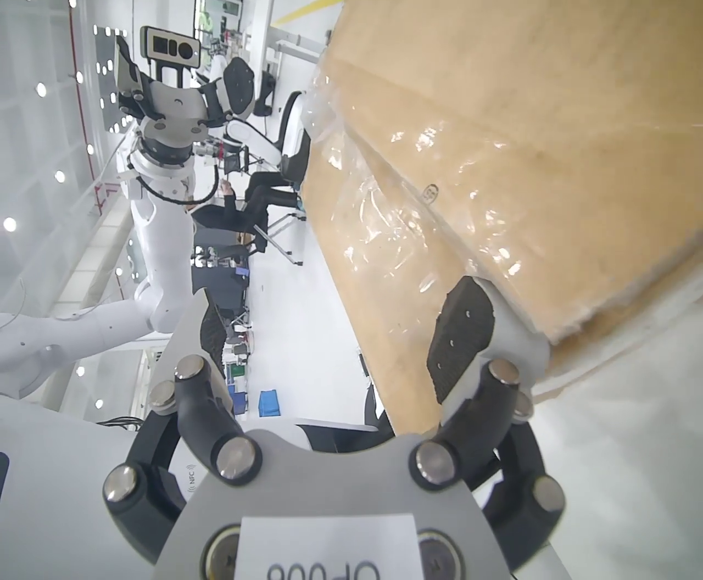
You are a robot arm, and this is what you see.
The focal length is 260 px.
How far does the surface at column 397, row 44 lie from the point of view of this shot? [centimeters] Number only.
14.3
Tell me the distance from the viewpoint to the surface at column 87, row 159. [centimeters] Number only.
512.9
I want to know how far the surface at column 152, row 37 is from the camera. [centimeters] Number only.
28.0
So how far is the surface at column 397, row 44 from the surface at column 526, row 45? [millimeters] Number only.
88
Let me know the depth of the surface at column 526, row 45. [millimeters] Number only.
82
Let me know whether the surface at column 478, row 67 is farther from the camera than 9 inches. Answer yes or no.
no
